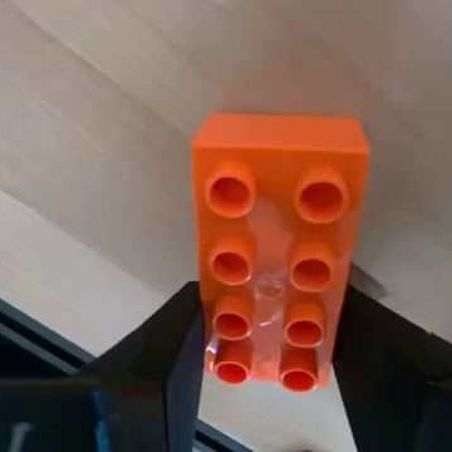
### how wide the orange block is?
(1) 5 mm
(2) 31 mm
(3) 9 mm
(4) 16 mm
(2) 31 mm

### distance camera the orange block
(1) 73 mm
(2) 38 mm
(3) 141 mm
(1) 73 mm

